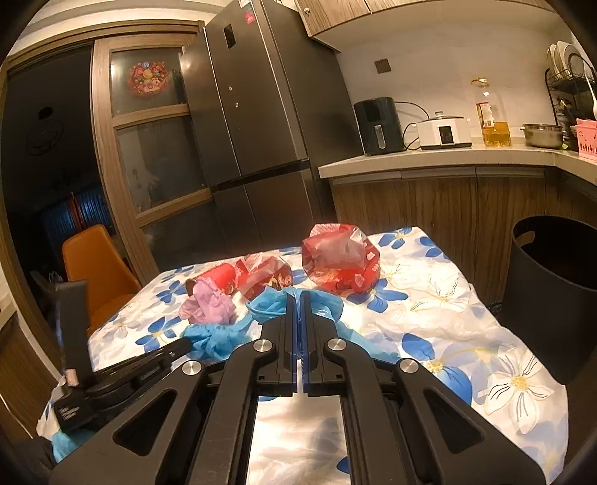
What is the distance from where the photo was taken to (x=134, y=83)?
0.88m

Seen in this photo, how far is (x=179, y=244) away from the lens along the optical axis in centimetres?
126.8

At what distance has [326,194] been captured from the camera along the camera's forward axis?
3.303 ft

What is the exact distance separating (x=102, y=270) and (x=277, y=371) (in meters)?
1.47

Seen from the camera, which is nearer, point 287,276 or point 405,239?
point 287,276

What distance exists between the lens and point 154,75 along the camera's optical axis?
97.3cm

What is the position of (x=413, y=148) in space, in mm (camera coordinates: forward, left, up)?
(1063, -635, 522)

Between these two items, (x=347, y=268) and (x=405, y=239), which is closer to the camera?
(x=347, y=268)

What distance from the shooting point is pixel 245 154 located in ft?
3.34

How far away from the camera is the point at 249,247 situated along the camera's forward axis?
1321 millimetres

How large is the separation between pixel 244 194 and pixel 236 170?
0.423 feet

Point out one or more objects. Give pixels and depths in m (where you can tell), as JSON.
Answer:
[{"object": "orange chair", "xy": [97, 269]}, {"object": "pink bag", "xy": [209, 302], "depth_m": 0.310}, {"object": "counter", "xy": [448, 157], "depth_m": 0.624}, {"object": "fridge", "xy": [261, 112], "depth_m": 0.856}, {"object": "can", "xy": [218, 280]}, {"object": "black bin", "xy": [552, 295]}]

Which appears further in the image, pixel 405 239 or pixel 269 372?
pixel 405 239

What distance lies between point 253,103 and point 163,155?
691 mm

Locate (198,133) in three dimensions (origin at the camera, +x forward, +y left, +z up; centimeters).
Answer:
(117.7, 58.5, 66.7)

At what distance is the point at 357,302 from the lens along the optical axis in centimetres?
30.2

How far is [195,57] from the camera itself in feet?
3.02

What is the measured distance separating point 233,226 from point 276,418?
1.25 meters
